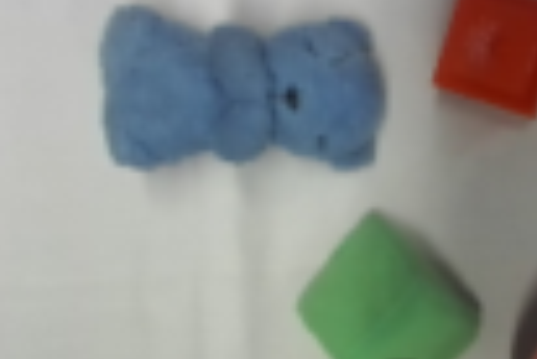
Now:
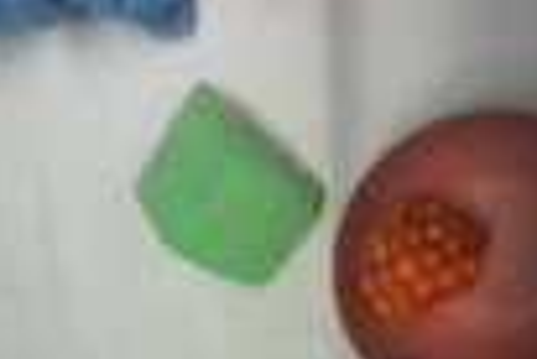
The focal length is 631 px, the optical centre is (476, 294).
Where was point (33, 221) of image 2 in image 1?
[183, 329]
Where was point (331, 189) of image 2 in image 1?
[489, 313]
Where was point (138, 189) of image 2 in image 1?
[305, 311]
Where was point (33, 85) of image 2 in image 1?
[199, 203]
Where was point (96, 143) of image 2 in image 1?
[258, 260]
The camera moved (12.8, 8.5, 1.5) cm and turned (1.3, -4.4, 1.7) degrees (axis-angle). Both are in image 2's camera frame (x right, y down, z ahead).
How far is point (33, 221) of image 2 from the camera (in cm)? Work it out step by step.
Same point in image 1: (183, 329)
Lens distortion: small
With the camera's turn undone = (183, 329) rotated by (-1.3, 4.4, -1.7) degrees = (241, 350)
Shift in x = 241 − 33 = 208 px
Pixels from centre = 241 − 476 = -235 px
Depth = (focal length × move right − pixels from centre × move ahead) / shift = (631 × 12.8 − (-235) × 1.5) / 208 = (8076.8 − (-352.5)) / 208 = 8429.3 / 208 = 40.5 cm
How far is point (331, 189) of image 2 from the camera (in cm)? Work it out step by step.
Same point in image 1: (489, 313)
Lens distortion: small
With the camera's turn undone = (489, 313) rotated by (-1.3, 4.4, -1.7) degrees = (538, 326)
Shift in x = 538 − 331 = 207 px
Pixels from centre = 538 − 476 = 62 px
Depth = (focal length × move right − pixels from centre × move ahead) / shift = (631 × 12.8 − 62 × 1.5) / 207 = (8076.8 − 93) / 207 = 7983.8 / 207 = 38.6 cm
